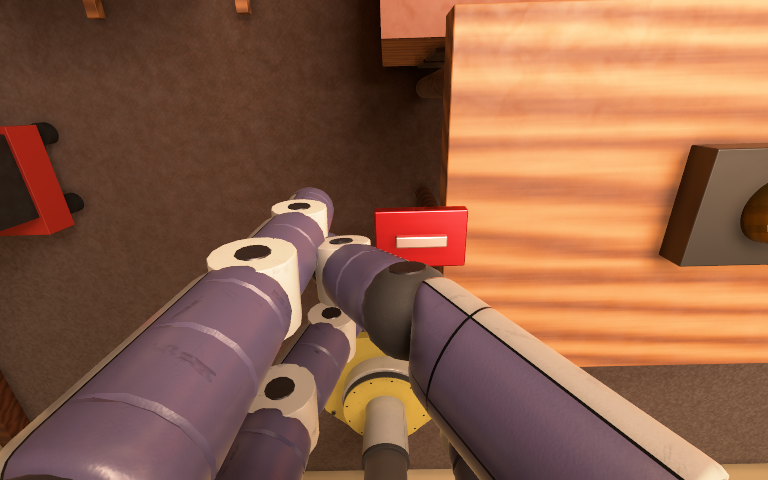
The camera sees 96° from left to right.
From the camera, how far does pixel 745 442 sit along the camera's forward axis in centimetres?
172.9

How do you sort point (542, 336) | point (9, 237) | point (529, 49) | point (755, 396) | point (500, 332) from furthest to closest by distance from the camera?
point (755, 396), point (9, 237), point (542, 336), point (529, 49), point (500, 332)

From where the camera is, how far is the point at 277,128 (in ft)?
3.809

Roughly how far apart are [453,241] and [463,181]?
107 millimetres

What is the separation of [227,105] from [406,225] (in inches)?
41.45

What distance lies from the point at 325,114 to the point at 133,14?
2.049 feet

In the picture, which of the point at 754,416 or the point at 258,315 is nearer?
the point at 258,315

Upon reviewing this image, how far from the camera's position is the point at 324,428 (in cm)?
169.5

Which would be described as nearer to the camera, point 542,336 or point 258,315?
point 258,315

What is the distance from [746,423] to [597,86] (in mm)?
2269

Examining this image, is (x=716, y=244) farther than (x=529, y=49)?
Yes

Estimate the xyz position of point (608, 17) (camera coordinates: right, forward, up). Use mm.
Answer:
(228, 351, 226)

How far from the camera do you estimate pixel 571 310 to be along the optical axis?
1.589 feet

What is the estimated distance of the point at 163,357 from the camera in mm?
68

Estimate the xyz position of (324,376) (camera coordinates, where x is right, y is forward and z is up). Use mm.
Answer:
(-26, 152, -60)

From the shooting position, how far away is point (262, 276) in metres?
0.102

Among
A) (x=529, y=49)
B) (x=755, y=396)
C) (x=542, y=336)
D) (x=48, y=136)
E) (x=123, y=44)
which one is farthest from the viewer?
(x=755, y=396)

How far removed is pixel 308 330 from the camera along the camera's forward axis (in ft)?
0.565

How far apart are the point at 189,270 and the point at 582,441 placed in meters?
1.537

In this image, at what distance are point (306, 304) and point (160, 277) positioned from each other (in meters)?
0.584

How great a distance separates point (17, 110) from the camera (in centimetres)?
114.0

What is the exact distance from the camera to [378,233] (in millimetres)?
336

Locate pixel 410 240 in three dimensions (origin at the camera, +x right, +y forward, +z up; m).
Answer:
(0.025, 0.332, 0.000)
